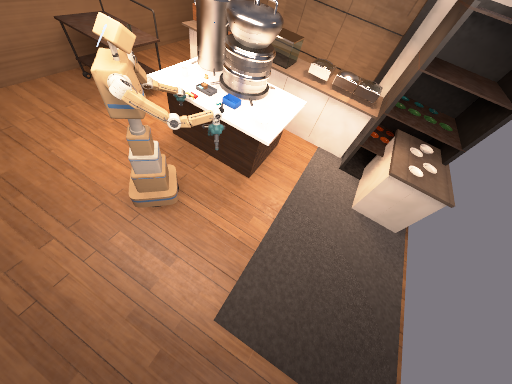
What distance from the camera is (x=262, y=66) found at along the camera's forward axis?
7.587 ft

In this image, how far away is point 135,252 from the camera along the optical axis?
2.04 metres

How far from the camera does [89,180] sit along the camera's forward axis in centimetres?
239.5

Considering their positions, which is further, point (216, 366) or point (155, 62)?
point (155, 62)

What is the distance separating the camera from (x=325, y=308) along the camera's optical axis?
6.889 feet

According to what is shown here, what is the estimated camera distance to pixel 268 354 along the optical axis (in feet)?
5.83

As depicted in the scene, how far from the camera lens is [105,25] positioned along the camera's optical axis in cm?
117.6

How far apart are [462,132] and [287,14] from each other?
13.049 feet

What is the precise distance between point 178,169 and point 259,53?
1754 mm

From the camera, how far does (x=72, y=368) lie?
4.902 ft

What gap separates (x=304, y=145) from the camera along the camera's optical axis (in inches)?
144.64

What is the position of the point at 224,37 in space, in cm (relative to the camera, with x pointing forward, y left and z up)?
(253.0, 40.3, 197.6)

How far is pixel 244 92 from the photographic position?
8.253ft

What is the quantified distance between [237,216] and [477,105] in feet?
11.57

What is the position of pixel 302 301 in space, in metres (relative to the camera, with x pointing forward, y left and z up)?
(2.092, -0.492, -1.158)

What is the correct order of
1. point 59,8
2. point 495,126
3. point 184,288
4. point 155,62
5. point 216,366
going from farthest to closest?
point 155,62, point 59,8, point 495,126, point 184,288, point 216,366

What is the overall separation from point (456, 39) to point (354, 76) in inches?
46.16

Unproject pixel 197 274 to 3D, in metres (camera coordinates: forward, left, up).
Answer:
(2.044, 0.604, -0.852)

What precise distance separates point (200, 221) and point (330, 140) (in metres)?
2.63

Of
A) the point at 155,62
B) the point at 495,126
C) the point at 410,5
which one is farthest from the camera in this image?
the point at 155,62

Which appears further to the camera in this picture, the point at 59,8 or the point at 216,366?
the point at 59,8

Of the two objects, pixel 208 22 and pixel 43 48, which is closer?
pixel 208 22

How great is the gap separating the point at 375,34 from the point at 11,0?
5653 millimetres
